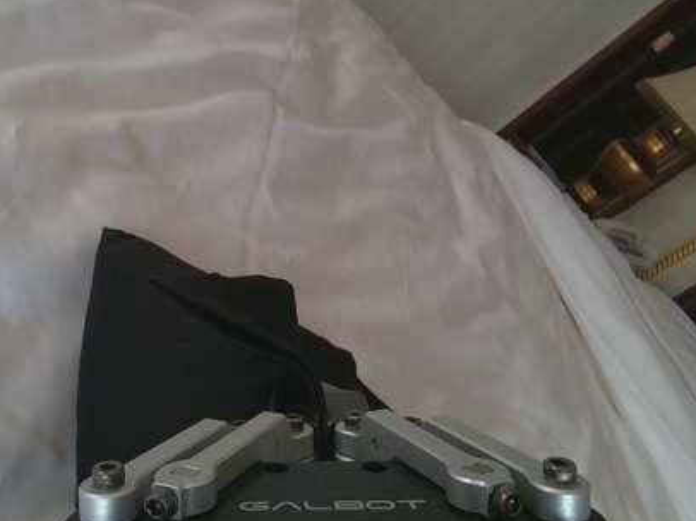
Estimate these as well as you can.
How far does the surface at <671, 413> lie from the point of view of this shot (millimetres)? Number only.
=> 1029
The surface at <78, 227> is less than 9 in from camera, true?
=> No.
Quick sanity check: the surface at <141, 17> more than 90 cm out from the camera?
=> No.
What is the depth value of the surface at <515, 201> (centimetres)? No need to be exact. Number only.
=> 145
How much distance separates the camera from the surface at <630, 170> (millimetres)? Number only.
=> 2482
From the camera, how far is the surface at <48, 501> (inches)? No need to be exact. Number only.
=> 10
